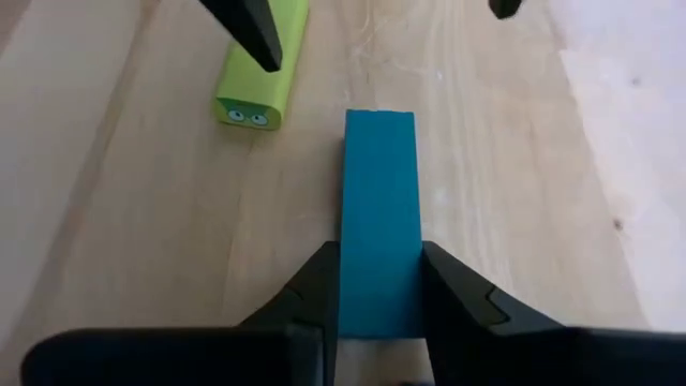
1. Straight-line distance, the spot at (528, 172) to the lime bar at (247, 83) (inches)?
3.8
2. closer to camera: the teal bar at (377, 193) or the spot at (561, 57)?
teal bar at (377, 193)
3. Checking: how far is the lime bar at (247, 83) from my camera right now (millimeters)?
100
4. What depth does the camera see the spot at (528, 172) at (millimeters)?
118
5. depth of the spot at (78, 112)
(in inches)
4.0
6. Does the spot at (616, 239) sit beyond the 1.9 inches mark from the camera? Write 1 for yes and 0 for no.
1
